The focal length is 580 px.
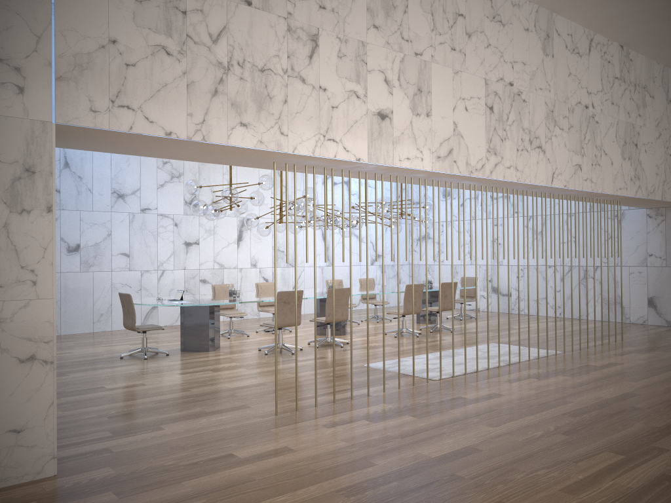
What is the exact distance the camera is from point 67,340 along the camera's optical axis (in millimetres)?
10780

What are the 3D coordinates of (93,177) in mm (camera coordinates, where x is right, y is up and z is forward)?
(-5001, 1536, 12003)

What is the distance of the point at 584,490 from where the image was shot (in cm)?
377

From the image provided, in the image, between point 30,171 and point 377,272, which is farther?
point 377,272

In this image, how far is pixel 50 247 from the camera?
410 cm

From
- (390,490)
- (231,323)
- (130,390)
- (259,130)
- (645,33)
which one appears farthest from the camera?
(231,323)

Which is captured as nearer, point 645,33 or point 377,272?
point 645,33

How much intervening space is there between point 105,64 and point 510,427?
449 cm

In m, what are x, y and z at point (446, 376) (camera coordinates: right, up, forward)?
(1.39, -1.56, 7.27)

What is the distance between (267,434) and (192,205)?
17.9ft

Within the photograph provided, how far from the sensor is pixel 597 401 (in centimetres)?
604

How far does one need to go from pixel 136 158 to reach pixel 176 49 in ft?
27.7

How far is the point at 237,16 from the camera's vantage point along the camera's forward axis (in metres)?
5.07

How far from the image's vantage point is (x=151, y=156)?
5.54 metres

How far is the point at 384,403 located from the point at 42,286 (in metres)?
3.48

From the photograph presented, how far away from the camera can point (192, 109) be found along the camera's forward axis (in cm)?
480

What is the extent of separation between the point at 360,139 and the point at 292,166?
808mm

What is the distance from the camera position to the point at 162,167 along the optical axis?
12.9 metres

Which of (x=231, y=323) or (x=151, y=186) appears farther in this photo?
(x=151, y=186)

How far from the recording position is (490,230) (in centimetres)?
1559

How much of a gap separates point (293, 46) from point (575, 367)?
5607mm

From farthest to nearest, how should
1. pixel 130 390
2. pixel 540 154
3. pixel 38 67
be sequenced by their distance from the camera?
pixel 540 154
pixel 130 390
pixel 38 67

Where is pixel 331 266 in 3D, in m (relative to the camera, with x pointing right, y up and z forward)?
(-0.12, -0.42, 15.95)
